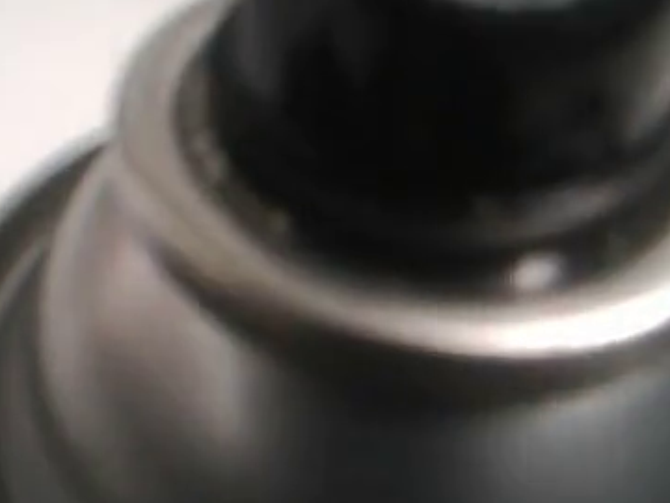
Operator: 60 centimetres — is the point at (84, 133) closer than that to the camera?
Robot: Yes.
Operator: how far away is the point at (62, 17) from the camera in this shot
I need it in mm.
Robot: 326 millimetres.
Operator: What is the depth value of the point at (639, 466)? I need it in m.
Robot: Maybe 0.107 metres.
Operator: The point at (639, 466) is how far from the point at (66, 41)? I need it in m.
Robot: 0.263 metres or so.
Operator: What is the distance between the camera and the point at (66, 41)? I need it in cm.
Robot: Its depth is about 31.5 centimetres.
